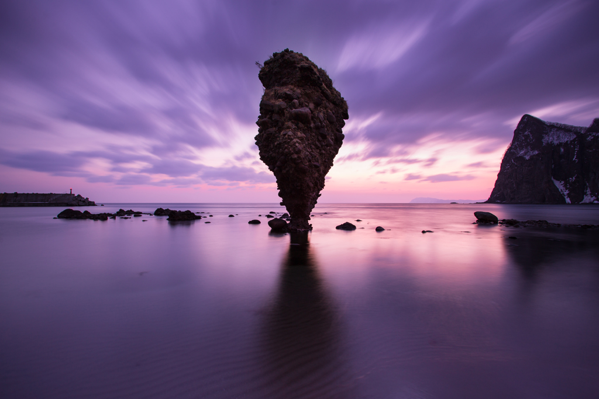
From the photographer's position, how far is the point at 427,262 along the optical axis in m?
10.2

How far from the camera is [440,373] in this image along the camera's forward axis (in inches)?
124

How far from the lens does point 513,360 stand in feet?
11.2

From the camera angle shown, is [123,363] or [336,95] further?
[336,95]

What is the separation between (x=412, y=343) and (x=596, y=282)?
828cm

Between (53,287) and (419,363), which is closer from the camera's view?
(419,363)

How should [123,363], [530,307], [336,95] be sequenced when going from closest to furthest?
1. [123,363]
2. [530,307]
3. [336,95]

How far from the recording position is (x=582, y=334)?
4.26 m

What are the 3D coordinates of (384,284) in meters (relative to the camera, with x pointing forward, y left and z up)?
(7.11, -2.62, -2.65)

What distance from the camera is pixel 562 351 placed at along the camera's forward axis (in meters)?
3.69

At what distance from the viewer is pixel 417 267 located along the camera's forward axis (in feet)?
30.1

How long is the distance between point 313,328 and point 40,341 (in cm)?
470

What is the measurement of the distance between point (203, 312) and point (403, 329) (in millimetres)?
4193

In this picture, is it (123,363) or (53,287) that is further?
(53,287)

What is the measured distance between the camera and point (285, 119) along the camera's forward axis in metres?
15.8

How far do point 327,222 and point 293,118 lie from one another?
17495mm

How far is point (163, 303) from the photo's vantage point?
5.61 m

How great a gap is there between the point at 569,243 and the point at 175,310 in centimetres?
2190

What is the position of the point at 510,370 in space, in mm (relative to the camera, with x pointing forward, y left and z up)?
(3195, -2944, -2386)

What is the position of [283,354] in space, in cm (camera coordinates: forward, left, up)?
(353, 24, -238)

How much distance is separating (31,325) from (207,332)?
137 inches

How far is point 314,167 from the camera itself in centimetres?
1644

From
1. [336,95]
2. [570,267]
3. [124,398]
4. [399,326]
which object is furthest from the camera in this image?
[336,95]
